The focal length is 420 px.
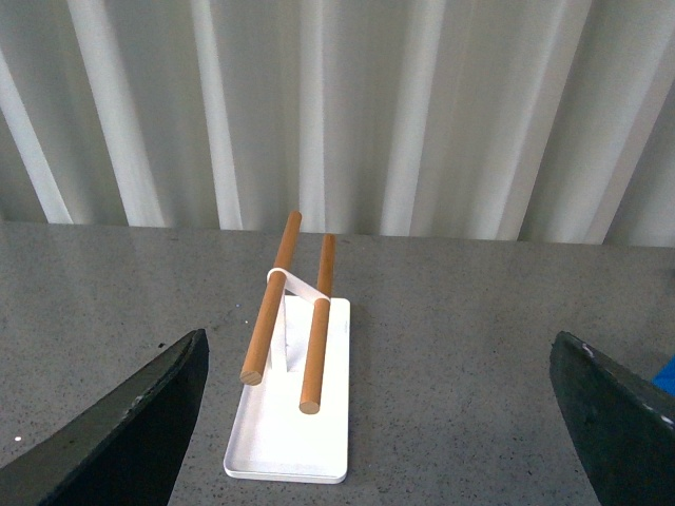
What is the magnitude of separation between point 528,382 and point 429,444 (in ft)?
0.48

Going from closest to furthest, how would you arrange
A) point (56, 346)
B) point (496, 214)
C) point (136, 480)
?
point (136, 480) → point (56, 346) → point (496, 214)

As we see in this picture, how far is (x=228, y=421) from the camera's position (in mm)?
395

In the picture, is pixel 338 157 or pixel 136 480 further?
pixel 338 157

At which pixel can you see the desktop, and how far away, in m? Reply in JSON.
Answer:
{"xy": [475, 349], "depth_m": 0.491}

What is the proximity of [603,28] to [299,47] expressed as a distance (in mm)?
407

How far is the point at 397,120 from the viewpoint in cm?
61.6

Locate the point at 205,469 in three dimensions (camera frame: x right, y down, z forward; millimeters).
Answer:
(-112, 178, 353)

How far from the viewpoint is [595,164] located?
2.093ft

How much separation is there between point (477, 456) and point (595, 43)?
0.56 meters

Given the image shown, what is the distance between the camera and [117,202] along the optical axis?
2.356 ft

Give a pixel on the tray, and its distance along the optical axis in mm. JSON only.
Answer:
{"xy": [290, 432], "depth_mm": 383}

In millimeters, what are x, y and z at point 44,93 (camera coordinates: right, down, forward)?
(-422, -239, 600)

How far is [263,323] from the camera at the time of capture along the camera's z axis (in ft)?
1.00

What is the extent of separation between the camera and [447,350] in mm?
487

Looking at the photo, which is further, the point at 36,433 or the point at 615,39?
the point at 615,39

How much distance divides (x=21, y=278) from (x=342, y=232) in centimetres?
47.5

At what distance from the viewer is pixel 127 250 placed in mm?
652

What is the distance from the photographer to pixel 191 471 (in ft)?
1.15
